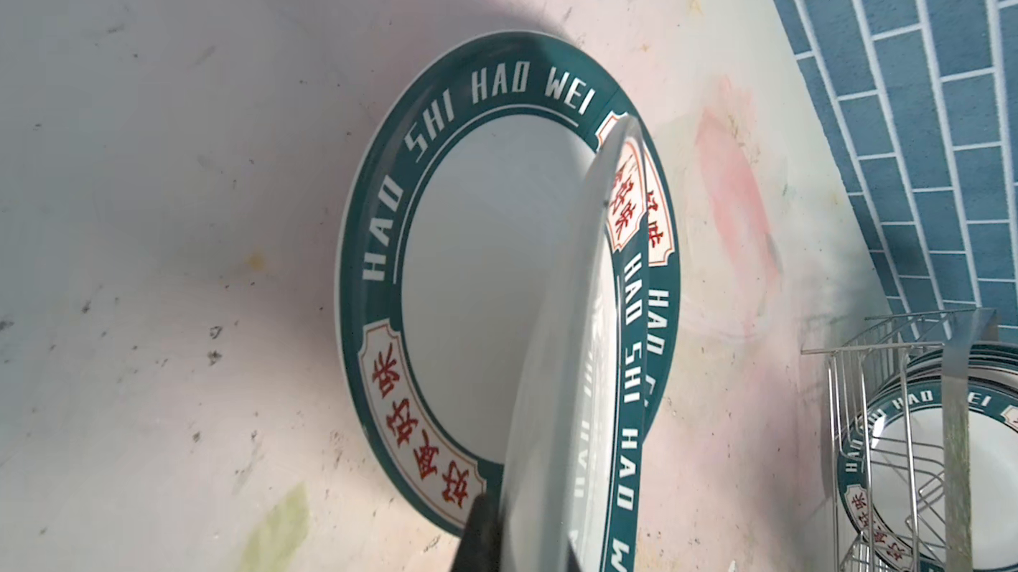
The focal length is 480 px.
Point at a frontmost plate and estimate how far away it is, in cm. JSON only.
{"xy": [482, 147], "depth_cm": 18.3}
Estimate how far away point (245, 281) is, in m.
0.139
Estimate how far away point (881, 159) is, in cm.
54.6
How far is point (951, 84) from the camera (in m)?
0.446
